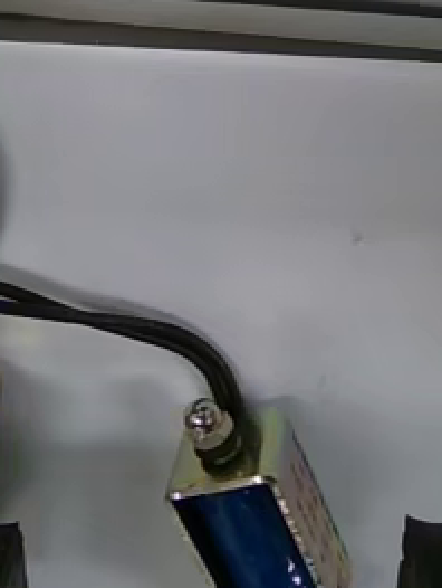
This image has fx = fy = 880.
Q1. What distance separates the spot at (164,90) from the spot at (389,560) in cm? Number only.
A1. 8.2

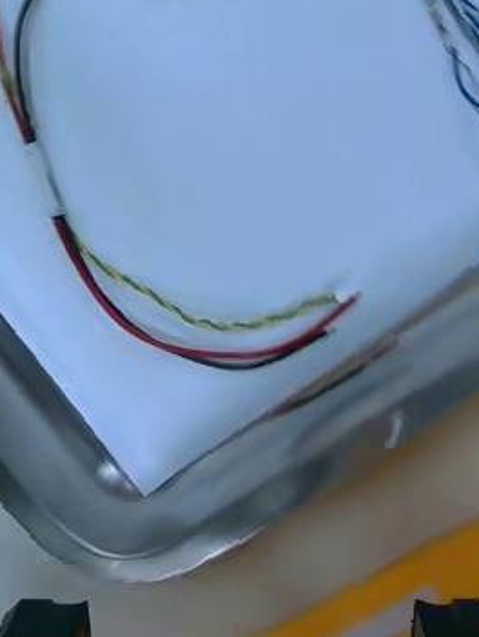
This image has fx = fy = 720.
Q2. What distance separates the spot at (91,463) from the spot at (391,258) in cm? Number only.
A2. 12.1

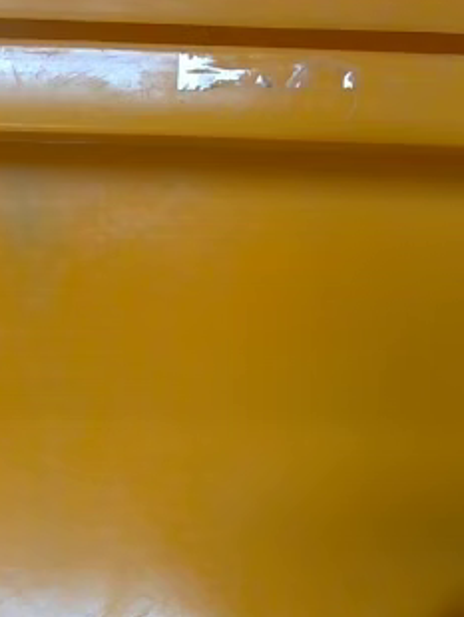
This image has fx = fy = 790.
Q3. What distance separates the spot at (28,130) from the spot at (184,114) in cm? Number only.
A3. 2.8

